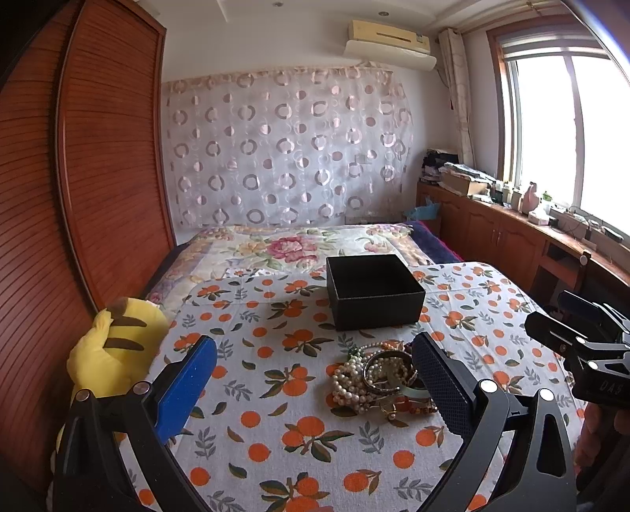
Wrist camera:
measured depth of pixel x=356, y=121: 73.1 in
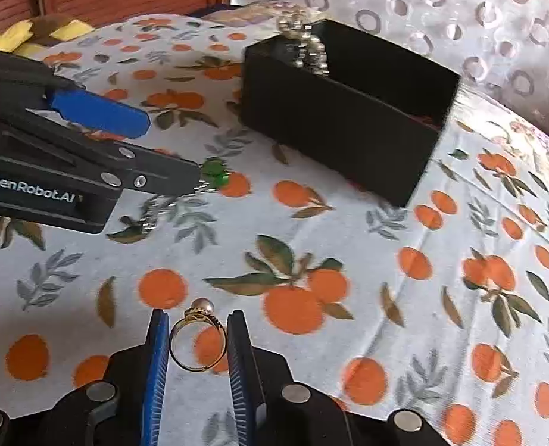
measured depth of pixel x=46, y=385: 4.4 in
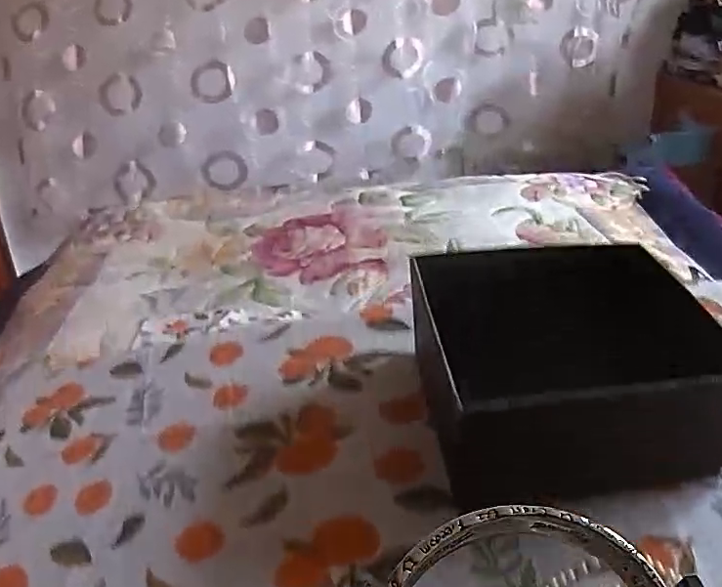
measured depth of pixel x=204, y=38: 73.1 in
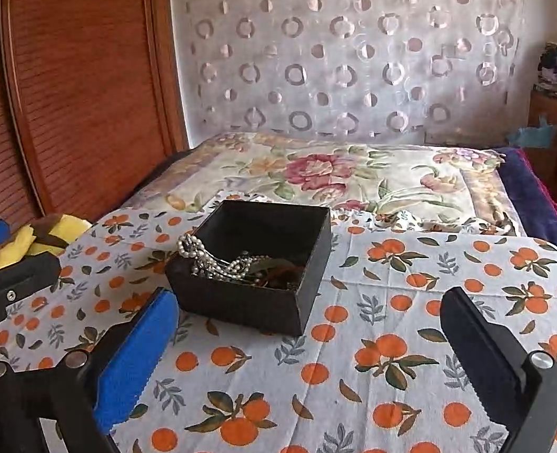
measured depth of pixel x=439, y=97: 69.2 in
